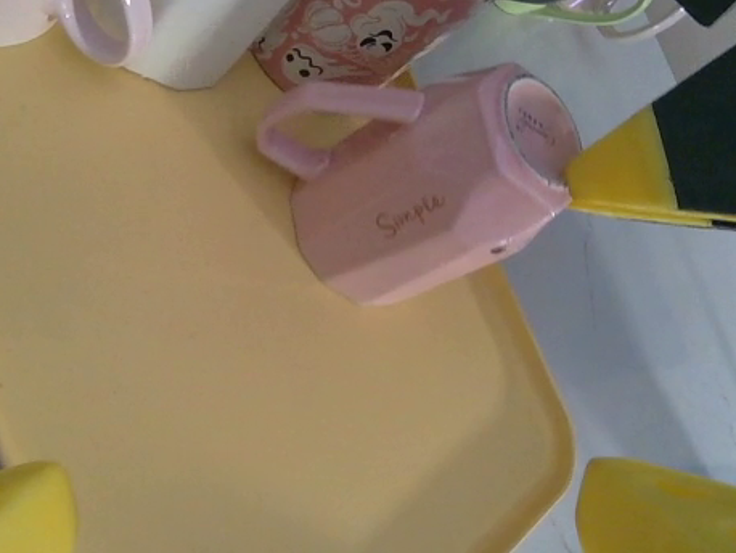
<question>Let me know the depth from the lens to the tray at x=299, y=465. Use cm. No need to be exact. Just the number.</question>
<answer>26</answer>
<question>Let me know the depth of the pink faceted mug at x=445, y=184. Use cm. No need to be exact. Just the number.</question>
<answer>24</answer>
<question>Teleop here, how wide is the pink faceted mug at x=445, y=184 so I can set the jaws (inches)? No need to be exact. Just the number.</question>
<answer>3</answer>
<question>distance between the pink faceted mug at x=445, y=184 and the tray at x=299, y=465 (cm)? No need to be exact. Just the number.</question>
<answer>13</answer>
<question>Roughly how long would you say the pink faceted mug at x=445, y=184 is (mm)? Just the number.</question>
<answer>125</answer>
